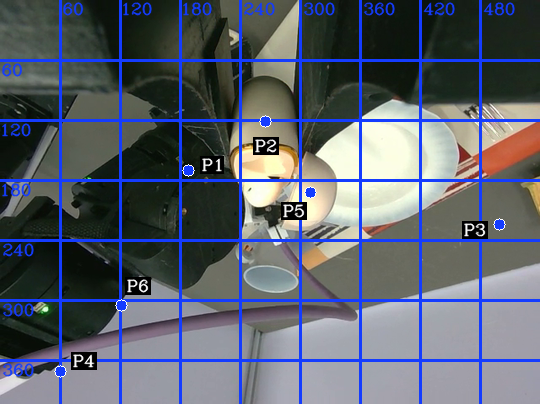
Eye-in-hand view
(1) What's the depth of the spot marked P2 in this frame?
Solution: 4.0 inches
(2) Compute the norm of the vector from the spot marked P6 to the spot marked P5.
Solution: 31.8 inches
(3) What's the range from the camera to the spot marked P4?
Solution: 25.8 inches
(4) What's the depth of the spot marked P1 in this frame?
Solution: 7.2 inches
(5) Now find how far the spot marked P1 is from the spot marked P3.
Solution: 20.1 inches
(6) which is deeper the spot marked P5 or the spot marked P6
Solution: The spot marked P6
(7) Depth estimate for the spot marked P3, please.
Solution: 19.5 inches
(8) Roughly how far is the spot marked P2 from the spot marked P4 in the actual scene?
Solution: 30.7 inches
